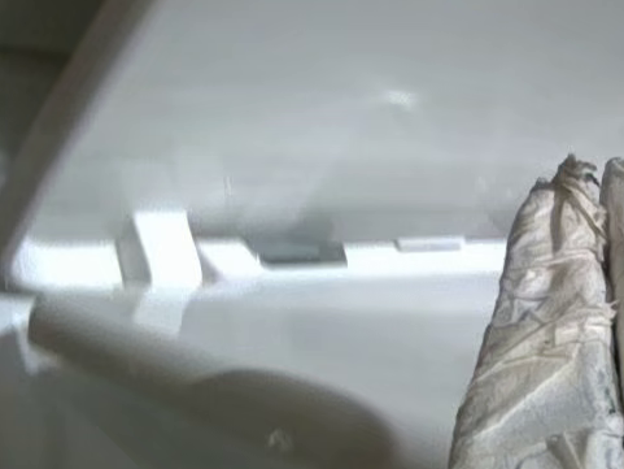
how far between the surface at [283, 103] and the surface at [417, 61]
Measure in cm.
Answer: approximately 4.8 cm
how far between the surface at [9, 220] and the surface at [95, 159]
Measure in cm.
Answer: approximately 4.0 cm
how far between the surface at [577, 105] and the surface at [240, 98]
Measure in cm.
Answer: approximately 15.4 cm
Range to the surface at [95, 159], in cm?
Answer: approximately 28.7 cm
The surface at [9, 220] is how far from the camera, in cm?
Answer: approximately 30.6 cm
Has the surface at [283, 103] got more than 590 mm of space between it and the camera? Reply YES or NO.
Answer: NO
